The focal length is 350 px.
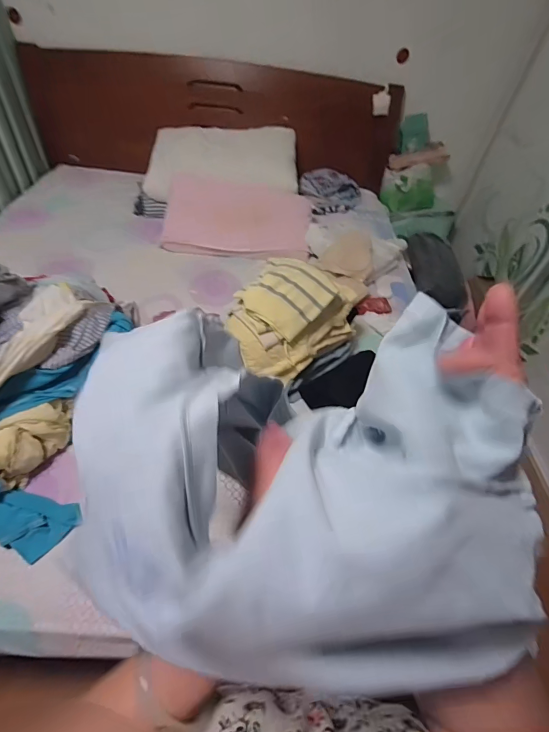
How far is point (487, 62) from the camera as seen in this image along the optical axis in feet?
5.73

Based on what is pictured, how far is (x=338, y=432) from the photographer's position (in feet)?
0.87

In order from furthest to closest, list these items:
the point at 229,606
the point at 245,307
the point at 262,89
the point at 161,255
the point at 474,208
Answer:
the point at 474,208 > the point at 262,89 > the point at 161,255 > the point at 245,307 > the point at 229,606

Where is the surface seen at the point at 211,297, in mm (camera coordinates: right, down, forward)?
(-230, -252, 1293)

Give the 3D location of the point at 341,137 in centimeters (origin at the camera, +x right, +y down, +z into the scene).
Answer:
(34.1, -116.1, 178.7)

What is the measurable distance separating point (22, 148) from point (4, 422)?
5.084 feet

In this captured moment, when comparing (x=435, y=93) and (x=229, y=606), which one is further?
(x=435, y=93)

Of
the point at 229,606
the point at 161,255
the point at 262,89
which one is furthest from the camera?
the point at 262,89

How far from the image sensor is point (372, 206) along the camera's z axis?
1812mm

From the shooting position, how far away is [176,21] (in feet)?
5.77

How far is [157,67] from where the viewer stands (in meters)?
1.61

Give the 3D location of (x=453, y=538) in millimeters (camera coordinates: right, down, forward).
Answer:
(84, 81, 166)

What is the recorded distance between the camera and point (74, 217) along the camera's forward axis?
1443mm

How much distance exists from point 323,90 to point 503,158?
0.93 meters

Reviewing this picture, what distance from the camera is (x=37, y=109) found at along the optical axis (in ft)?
5.51

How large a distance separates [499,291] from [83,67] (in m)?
2.18

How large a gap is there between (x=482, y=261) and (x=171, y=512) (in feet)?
7.06

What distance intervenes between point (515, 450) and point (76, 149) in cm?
227.6

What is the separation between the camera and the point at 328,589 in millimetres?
162

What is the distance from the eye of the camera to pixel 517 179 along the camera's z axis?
1639 millimetres

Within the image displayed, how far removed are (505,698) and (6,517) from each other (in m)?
0.85

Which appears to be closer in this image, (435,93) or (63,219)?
(63,219)

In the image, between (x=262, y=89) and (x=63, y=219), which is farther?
(x=262, y=89)
